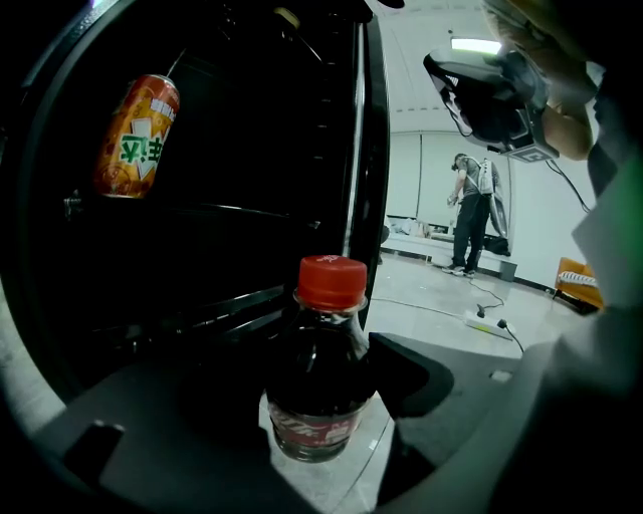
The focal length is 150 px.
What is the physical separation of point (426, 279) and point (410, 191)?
7.596 feet

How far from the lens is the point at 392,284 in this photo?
0.853 meters

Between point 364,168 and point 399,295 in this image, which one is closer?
point 364,168

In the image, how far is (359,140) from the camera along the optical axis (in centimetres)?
22.8

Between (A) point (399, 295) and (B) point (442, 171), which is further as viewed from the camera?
(B) point (442, 171)

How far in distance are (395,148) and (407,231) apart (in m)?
1.832

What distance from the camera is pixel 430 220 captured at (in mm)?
2458

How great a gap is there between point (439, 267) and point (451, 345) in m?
1.997

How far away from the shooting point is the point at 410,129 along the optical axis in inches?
89.67

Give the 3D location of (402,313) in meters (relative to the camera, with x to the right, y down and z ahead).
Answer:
(0.299, 0.212, 0.505)

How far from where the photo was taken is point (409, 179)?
258.3 cm

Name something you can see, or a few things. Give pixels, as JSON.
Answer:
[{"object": "fridge", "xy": [251, 151]}]

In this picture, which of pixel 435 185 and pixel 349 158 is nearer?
pixel 349 158

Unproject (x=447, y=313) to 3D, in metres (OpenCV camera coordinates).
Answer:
(0.516, 0.235, 0.496)

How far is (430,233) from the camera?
7.955 ft

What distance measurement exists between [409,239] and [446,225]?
2.544 feet

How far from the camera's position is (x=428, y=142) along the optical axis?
87.65 inches

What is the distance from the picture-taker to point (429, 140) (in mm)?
2207
